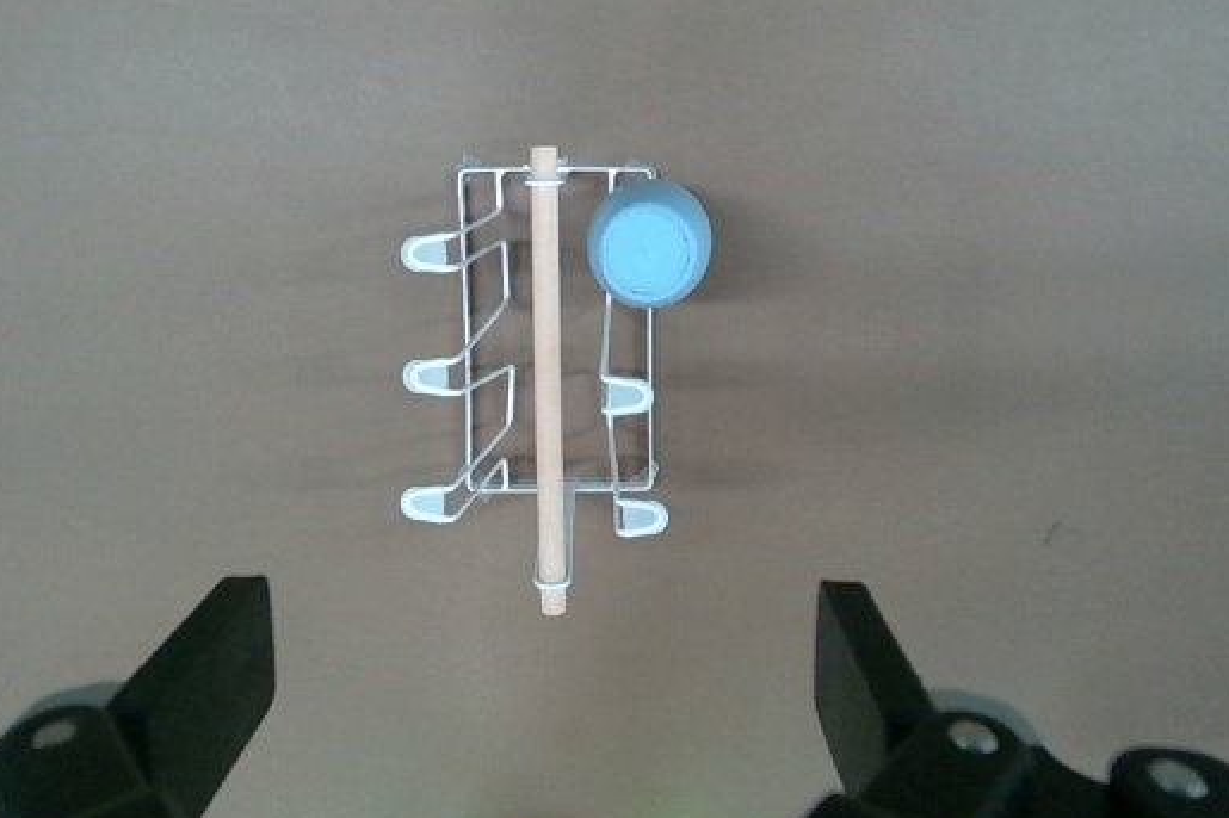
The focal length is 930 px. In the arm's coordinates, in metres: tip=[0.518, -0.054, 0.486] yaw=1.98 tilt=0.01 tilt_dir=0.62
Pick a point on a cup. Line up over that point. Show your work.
Cup: at (652, 239)
Going straight down, the gripper lands at: (586, 305)
Gap right in the image ≈ 0.039 m
Gap up in the image ≈ 0.054 m
Image right, in the arm's axes = (cos(yaw), sin(yaw)) = (cos(1.98), sin(1.98)) = (-0.398, 0.917)
Image up, in the arm's axes = (-sin(yaw), cos(yaw)) = (-0.917, -0.398)
Move = gap right × image right + gap up × image up = 0.039 × (-0.398, 0.917) + 0.054 × (-0.917, -0.398) = (-0.065, 0.014) m
Target = tip + move = (0.518, -0.054) + (-0.065, 0.014) = (0.453, -0.040) m
Distance to move = √((-0.065)² + 0.014²) = 0.066 m
Lined up to begin with (within 0.02 m)? 0.066 ≥ 0.02, so no
